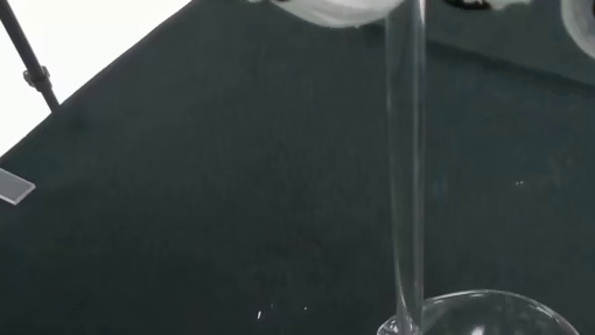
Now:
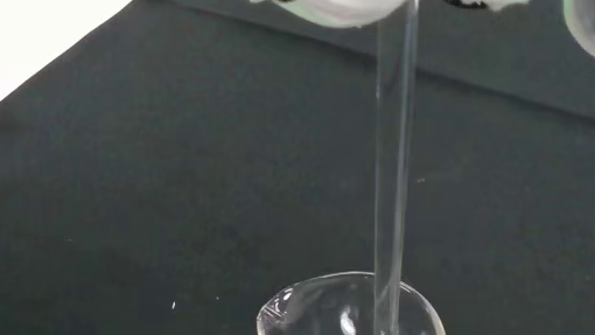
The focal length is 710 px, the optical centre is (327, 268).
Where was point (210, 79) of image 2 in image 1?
[286, 75]
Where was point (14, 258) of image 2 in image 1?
[90, 263]
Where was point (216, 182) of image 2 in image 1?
[297, 185]
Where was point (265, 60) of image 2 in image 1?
[343, 54]
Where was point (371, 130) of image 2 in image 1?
[461, 129]
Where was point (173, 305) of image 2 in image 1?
[257, 316]
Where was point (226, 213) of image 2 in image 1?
[310, 217]
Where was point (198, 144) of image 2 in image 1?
[277, 143]
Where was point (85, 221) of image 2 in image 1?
[162, 224]
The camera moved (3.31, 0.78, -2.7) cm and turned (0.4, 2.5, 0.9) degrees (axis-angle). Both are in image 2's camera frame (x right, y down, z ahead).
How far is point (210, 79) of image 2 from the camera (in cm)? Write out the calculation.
Match in image 1: (286, 75)
Lens distortion: small
Without the rotation = (286, 75) rotated by (-0.4, -2.5, -0.9) degrees = (252, 81)
Shift in x = 252 − 210 = 42 px
Pixels from centre = 252 − 327 = -75 px
Depth = (focal length × move right − pixels from centre × move ahead) / shift = (710 × 3.31 − (-75) × (-2.7)) / 42 = (2350.1 − 202.5) / 42 = 2147.6 / 42 = 51.1 cm
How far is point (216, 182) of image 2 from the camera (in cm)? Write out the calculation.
Match in image 1: (297, 185)
Lens distortion: small
Without the rotation = (297, 185) rotated by (-0.4, -2.5, -0.9) degrees = (265, 191)
Shift in x = 265 − 216 = 49 px
Pixels from centre = 265 − 327 = -62 px
Depth = (focal length × move right − pixels from centre × move ahead) / shift = (710 × 3.31 − (-62) × (-2.7)) / 49 = (2350.1 − 167.4) / 49 = 2182.7 / 49 = 44.5 cm
